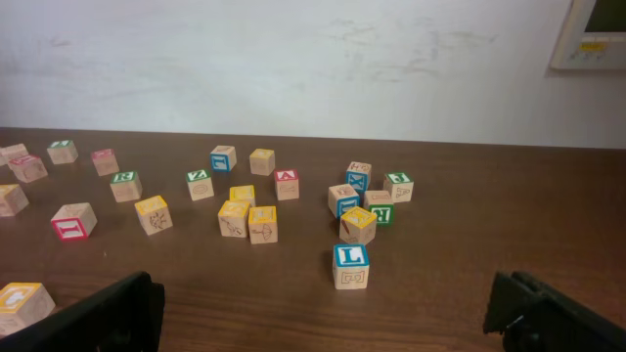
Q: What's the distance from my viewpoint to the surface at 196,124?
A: Approximately 0.648 m
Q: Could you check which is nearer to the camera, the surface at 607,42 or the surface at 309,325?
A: The surface at 309,325
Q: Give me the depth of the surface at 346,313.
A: Approximately 0.284 m
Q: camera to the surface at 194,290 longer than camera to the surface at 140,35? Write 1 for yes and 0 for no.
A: 0
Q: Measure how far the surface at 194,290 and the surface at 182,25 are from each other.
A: Approximately 0.464 m
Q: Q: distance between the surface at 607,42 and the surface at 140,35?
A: Approximately 0.770 m
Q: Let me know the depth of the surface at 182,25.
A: Approximately 0.555 m
